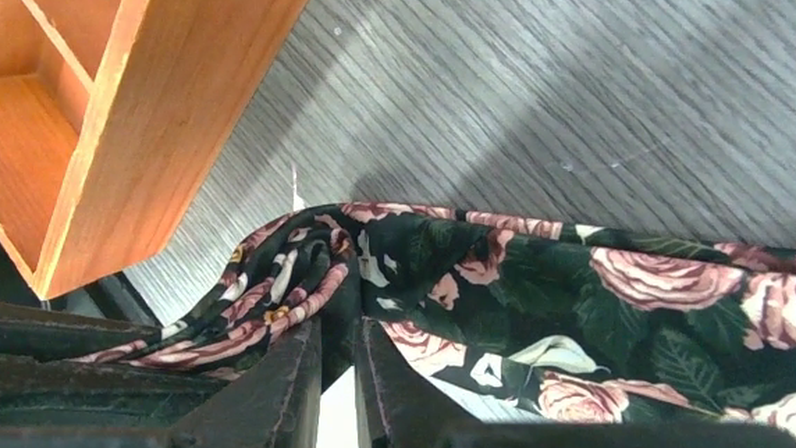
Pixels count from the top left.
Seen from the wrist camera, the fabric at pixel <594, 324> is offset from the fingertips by 5 cm to the right.
